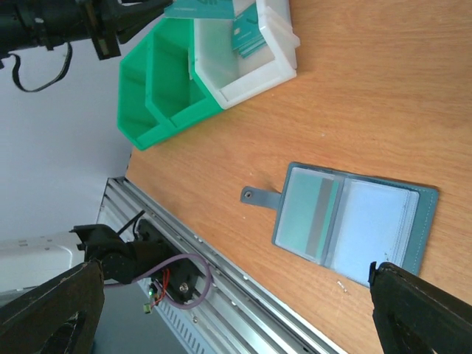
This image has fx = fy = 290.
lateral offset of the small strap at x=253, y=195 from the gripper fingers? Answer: 0.021 m right
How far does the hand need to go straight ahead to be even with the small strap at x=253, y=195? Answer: around 0.238 m
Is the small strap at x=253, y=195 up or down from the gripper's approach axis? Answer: down
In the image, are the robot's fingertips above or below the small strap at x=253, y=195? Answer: below
